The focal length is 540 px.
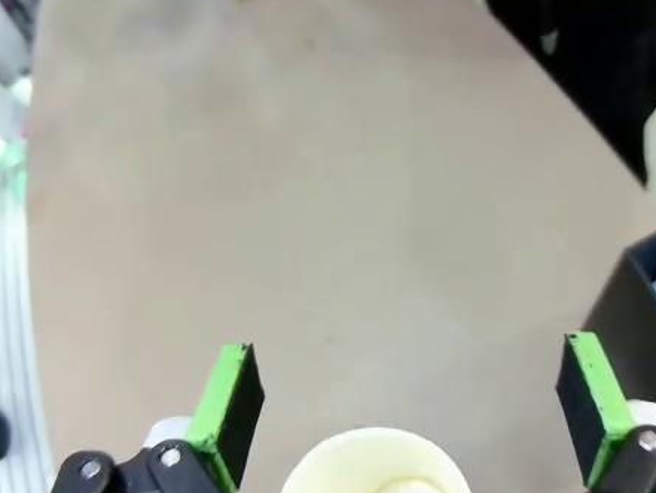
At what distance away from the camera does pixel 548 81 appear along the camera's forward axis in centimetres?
50.7

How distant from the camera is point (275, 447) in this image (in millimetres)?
410

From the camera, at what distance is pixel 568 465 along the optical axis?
34.9cm

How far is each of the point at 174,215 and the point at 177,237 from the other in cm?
2.8

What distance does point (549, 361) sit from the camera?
1.275ft

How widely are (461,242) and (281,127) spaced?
22.8 centimetres

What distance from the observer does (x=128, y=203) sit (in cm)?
56.2

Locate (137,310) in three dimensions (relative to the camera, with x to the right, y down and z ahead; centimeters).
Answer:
(-18.3, 6.2, 49.8)

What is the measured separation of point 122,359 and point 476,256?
0.33 m

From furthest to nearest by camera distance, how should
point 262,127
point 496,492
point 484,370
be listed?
point 262,127
point 484,370
point 496,492

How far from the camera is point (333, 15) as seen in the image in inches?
24.59

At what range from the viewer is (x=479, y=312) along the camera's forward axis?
42.1 cm

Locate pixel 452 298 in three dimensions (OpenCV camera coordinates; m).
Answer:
(0.101, 0.043, 0.432)

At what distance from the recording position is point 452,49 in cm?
55.5

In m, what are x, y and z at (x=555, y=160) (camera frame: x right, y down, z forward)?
(0.209, -0.079, 0.466)

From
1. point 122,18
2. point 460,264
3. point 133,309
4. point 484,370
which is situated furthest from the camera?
point 122,18

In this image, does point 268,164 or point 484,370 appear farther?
point 268,164

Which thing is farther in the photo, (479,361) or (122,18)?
(122,18)

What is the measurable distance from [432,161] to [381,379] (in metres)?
0.21

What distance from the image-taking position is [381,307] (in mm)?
443

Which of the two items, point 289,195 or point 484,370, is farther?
point 289,195

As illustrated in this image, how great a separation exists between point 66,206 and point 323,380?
14.74 inches

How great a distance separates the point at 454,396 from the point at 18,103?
0.94 metres
